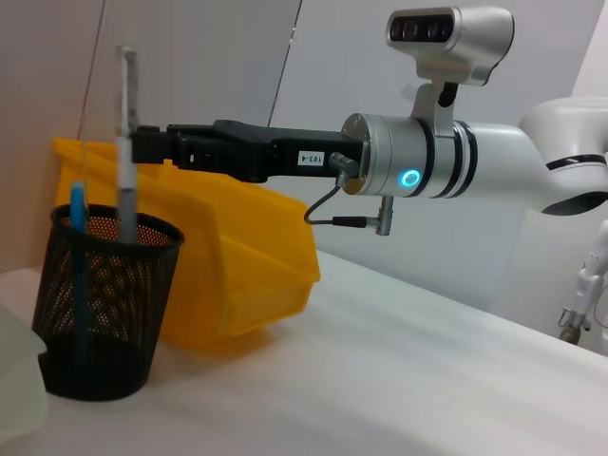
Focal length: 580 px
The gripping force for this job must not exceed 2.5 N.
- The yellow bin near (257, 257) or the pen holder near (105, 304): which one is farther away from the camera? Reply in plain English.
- Checking the yellow bin near (257, 257) against the pen holder near (105, 304), the farther from the camera turns out to be the yellow bin.
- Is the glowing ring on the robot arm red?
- No, the glowing ring on the robot arm is blue.
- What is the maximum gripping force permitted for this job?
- 2.5 N
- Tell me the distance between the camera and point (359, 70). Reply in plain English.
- By my estimate, point (359, 70) is 32.7 inches from the camera.
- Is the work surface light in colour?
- Yes, the work surface is white.
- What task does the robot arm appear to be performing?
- Handling a pen at a mesh holder
